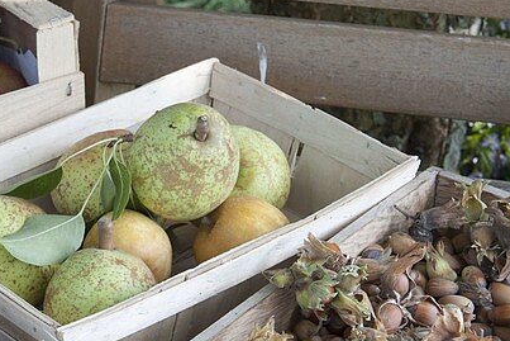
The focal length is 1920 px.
- the green pear located at <184, 162> grasp width: 0.068 m
- distance from camera to the green pear located at <184, 162>: 1.174 m
